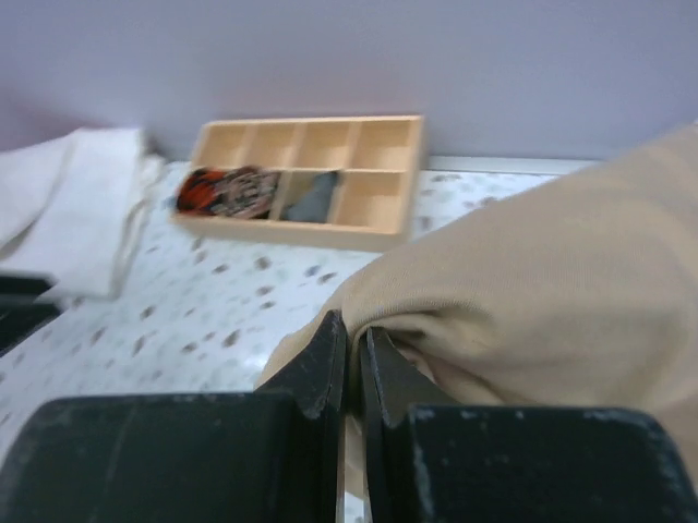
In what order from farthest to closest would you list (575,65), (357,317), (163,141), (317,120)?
(163,141), (317,120), (575,65), (357,317)

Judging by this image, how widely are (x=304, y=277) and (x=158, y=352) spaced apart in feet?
0.697

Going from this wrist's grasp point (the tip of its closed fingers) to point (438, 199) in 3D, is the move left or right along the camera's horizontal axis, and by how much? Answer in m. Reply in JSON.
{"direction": "right", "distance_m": 0.099}

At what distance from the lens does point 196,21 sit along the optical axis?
0.461 metres

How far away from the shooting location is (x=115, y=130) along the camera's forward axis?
2.249 ft

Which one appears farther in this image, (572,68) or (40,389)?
(40,389)

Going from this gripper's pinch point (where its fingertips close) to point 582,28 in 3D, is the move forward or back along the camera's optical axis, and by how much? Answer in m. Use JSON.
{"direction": "forward", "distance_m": 0.221}

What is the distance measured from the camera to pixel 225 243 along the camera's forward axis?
58.2cm

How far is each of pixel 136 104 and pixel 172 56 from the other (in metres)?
0.144

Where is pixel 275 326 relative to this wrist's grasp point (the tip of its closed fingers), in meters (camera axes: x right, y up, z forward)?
(-0.097, -0.052, 0.363)

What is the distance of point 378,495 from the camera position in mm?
62

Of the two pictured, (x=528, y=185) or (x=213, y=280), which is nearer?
(x=528, y=185)

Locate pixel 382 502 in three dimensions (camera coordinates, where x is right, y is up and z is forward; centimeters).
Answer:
(0.4, -3.4, 6.1)

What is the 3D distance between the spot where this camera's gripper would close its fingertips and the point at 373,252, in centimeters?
36.7

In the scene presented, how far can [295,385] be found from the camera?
0.082 m

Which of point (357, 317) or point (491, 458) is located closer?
point (491, 458)

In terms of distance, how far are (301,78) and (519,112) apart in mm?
252

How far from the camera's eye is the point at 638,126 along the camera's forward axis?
45.0 cm

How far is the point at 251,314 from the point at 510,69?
1.298ft

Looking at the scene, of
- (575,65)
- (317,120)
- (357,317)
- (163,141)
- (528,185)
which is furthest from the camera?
(163,141)

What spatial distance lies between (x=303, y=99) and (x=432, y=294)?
1.542 ft

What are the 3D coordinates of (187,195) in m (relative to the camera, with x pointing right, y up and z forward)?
(-0.224, 0.095, 0.562)

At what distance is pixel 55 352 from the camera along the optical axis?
58.9cm

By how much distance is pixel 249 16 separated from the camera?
0.441 meters

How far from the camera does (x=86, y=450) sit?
0.102 feet

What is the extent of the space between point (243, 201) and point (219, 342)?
6.92 inches

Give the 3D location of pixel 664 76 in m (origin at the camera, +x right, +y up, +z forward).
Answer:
(0.284, 0.177, 0.392)
